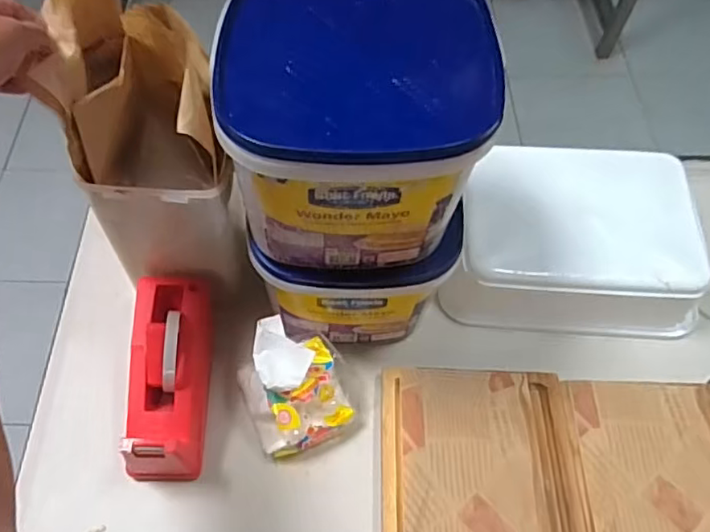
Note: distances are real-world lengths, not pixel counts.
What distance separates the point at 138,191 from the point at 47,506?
364 millimetres

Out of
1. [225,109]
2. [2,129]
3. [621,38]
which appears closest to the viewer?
[225,109]

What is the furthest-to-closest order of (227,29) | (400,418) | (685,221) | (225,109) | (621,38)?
(621,38)
(685,221)
(400,418)
(227,29)
(225,109)

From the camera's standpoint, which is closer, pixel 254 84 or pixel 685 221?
pixel 254 84

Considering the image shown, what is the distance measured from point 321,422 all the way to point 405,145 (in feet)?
1.075

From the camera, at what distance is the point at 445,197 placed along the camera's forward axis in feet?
1.567

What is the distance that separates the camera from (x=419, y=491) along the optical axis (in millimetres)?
603

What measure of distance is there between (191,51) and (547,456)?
0.532 metres

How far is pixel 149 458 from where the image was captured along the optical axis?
54.7 centimetres

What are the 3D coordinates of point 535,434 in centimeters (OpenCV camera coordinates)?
(19.0, 18.1, 64.5)

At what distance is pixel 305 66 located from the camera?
18.20 inches

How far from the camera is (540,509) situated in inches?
23.61

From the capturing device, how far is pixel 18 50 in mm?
391

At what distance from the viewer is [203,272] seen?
0.646m

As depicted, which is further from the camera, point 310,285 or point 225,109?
point 310,285

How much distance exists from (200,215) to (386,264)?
0.188 meters

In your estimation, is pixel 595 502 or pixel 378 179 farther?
pixel 595 502

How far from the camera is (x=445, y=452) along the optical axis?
631 millimetres

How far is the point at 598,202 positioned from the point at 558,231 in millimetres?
59

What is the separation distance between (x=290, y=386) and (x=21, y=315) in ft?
4.362

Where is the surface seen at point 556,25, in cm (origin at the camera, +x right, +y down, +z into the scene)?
(75.3, -91.2, 235.4)

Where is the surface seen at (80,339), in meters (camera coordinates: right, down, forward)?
(-0.341, 0.091, 0.695)

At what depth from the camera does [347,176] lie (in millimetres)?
431
